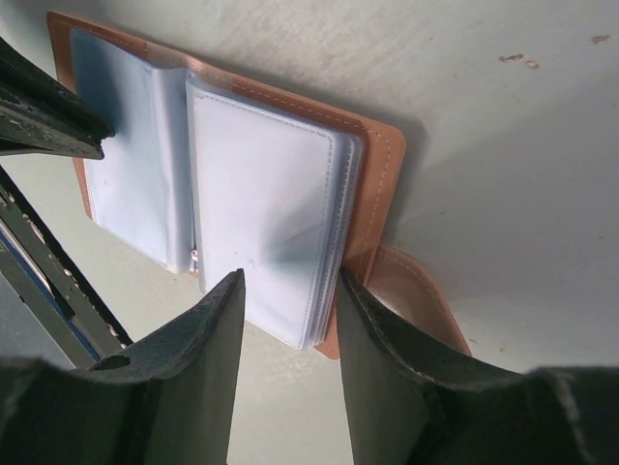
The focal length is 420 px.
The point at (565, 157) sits 102 millimeters from the camera.
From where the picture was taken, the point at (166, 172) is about 165 millimeters away.
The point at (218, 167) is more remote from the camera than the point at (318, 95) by 20 millimeters.
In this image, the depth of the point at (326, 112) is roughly 125 millimeters.
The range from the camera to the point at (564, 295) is 118 millimeters.
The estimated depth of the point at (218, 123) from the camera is 137 millimeters.
